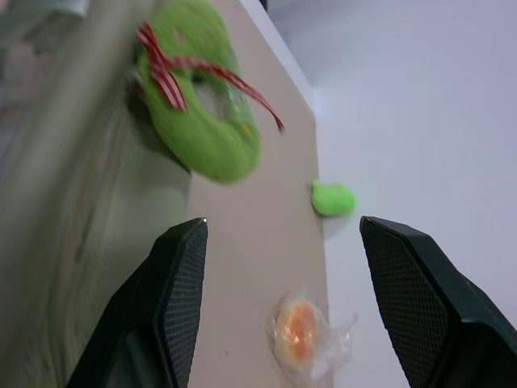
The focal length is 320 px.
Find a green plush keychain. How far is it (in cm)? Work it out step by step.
Position in the image: (186, 40)
Opposite edges: (155, 17), (247, 175)
Apparent size = √((247 − 155)² + (175 − 17)²) = 183 px
True size ≈ 8.0 cm
Distance = focal length × true size / apparent size = 320 × 8.0 / 183 = 14.0 cm
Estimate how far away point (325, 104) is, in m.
0.828
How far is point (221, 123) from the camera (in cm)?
14.9
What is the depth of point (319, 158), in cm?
75.9
